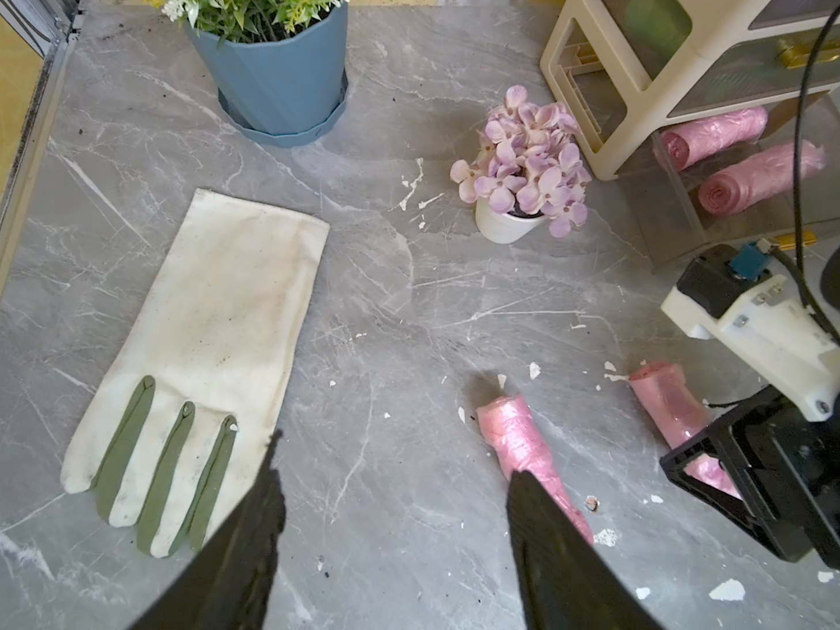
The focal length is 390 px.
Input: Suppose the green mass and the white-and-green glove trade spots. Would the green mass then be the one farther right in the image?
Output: no
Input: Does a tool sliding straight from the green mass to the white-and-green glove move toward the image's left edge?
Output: yes
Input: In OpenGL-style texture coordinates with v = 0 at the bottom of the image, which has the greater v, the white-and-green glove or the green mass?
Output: the green mass
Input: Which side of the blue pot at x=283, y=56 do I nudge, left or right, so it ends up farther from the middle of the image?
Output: right
